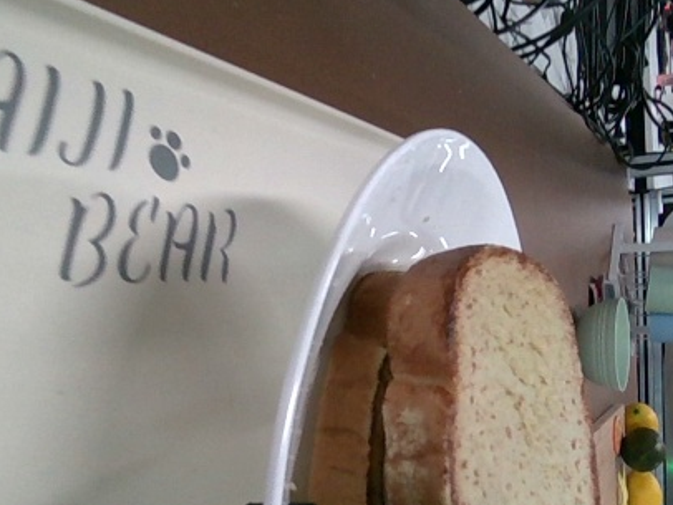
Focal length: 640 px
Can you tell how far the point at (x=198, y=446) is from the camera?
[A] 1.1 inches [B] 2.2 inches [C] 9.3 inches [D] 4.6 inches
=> C
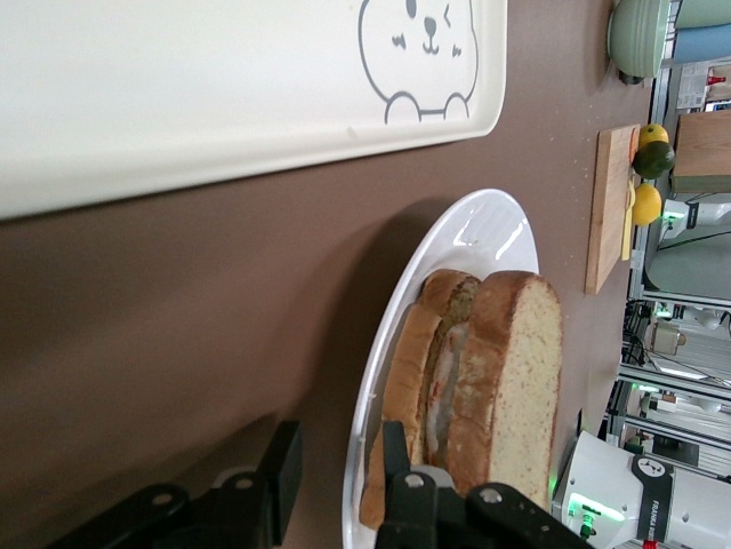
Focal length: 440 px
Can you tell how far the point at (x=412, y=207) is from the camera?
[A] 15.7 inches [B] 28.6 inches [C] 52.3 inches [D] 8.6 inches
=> D
